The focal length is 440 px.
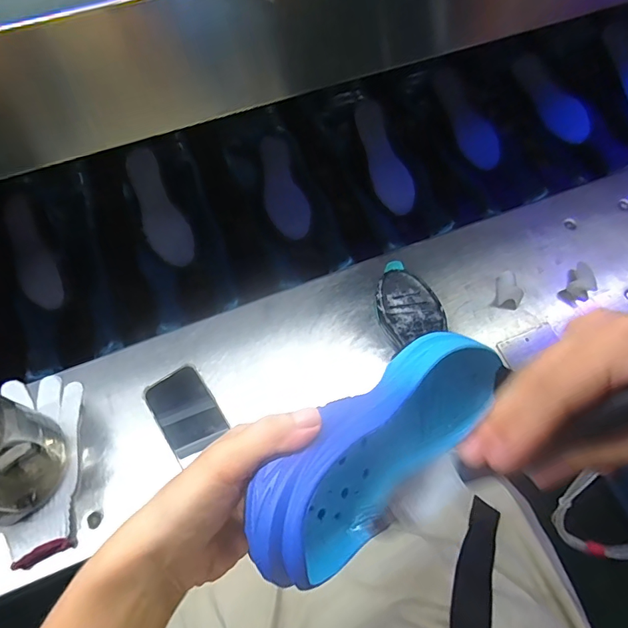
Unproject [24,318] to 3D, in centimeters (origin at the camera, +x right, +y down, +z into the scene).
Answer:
(-42.6, 0.6, 65.4)

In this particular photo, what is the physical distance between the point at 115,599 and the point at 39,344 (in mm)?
546

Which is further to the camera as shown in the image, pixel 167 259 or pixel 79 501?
pixel 167 259

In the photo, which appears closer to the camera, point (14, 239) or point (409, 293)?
point (409, 293)

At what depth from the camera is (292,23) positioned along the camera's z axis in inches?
27.63

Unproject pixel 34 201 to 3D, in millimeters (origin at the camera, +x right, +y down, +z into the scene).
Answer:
(-437, -175, 691)

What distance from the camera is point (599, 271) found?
660mm

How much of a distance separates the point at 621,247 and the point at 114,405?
0.785 meters

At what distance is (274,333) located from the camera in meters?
0.606

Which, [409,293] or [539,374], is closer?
[539,374]

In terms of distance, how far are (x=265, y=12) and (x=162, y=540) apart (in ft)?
2.411

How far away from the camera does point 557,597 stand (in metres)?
0.442

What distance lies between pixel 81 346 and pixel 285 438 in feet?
1.855

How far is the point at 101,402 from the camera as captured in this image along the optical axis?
567 mm

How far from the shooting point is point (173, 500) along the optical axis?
0.682 ft

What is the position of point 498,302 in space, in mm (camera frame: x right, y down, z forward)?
(265, -17, 634)

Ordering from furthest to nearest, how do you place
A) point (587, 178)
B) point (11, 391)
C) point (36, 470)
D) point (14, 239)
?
point (587, 178) → point (14, 239) → point (11, 391) → point (36, 470)

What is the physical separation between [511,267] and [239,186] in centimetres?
47.4

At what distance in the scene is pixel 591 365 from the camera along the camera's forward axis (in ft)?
0.570

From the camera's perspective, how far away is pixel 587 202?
725 mm

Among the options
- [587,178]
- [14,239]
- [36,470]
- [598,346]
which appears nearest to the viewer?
[598,346]

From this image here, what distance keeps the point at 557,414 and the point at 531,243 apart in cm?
58.1

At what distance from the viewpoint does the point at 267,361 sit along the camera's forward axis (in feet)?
1.939
